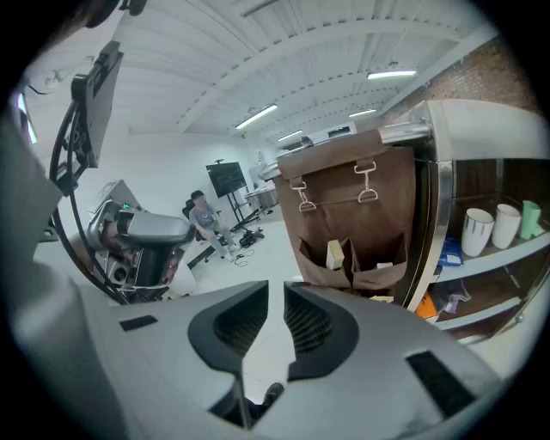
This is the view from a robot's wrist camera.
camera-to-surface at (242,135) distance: 4.09 m
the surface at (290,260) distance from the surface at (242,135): 4.45 m
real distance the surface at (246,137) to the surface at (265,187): 2.13 m
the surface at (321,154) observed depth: 0.17 m
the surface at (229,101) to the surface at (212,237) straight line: 2.98 m
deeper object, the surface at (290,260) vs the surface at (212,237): The surface at (212,237)
